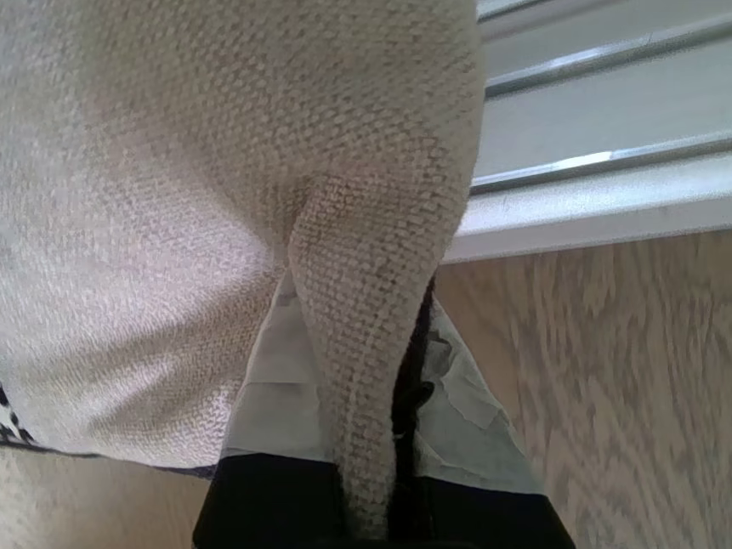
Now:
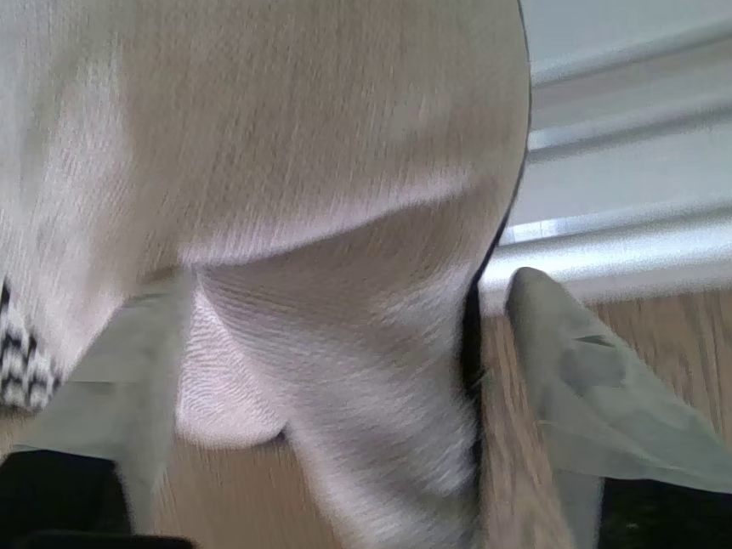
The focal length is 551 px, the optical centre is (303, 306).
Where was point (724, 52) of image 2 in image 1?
out of view
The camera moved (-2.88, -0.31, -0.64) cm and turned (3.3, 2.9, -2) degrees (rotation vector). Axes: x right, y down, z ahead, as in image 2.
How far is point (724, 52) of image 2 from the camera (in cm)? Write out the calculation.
Same point in image 1: out of view, so can't triangulate
Depth ≈ 21.8 cm
